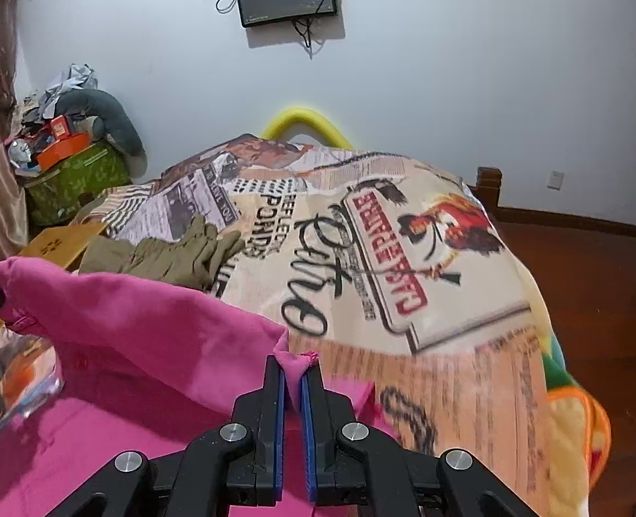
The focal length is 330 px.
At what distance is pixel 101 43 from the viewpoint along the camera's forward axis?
119.9 cm

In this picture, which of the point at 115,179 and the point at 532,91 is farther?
the point at 115,179

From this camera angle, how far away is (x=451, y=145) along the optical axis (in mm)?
1364

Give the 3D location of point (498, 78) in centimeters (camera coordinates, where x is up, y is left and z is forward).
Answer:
(78.5, -78.9, 113.2)

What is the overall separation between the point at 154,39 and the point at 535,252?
204.5cm

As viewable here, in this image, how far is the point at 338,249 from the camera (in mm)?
482

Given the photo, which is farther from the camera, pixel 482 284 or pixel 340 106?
pixel 340 106

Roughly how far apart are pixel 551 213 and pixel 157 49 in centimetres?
211.5

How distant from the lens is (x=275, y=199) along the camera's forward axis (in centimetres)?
60.8

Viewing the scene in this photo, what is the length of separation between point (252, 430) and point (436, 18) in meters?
1.502

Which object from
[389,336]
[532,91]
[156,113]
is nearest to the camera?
[389,336]

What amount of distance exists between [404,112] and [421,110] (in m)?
0.075

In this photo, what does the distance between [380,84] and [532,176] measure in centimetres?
84.6

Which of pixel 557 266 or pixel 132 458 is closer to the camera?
pixel 132 458

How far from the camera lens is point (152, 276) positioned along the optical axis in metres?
0.426

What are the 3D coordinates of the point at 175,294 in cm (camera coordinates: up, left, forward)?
(-1.6, 6.7, 14.8)

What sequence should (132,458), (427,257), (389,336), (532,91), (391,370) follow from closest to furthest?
(132,458), (391,370), (389,336), (427,257), (532,91)

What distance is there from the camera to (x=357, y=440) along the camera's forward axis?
0.073 metres

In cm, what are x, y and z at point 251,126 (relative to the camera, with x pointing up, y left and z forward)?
(61.6, 29.7, 144.6)

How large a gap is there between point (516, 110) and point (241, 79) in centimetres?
123.7

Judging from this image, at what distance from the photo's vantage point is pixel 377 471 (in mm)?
62

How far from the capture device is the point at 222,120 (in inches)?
56.58

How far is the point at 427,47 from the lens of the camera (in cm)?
112.7
